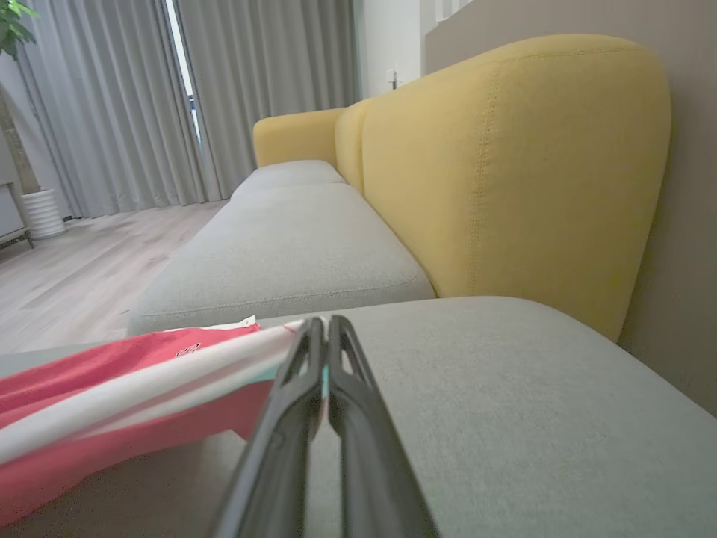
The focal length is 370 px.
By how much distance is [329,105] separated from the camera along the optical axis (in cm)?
352.0

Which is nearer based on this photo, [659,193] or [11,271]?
[659,193]

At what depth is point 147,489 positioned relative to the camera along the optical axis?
22.3 cm

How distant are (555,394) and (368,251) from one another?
18.48 inches

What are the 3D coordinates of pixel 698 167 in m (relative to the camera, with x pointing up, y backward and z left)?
(0.141, -0.553, -0.476)

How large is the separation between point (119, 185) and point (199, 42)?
152.5cm

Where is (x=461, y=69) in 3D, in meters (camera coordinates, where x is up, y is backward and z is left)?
(0.330, -0.652, -0.170)

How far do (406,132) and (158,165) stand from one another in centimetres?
335.8

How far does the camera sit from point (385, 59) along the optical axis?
93.17 inches

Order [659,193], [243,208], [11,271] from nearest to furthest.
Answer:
[659,193], [243,208], [11,271]

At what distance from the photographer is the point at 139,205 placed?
139.56 inches

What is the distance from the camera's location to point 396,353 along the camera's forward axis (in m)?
0.366

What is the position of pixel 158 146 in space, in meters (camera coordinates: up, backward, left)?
(1.165, -3.397, 1.895)

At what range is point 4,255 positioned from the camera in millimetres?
2419

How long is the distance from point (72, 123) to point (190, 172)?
1142mm

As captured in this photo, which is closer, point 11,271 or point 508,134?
point 508,134

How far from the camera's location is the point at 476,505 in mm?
218

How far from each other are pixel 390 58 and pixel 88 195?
313.5cm

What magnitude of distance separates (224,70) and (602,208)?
3555mm

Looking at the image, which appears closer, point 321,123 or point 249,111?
point 321,123

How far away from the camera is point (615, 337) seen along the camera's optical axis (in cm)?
68.0

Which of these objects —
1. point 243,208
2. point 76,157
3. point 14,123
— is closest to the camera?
point 243,208

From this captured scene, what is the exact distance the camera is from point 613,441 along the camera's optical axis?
26.4cm
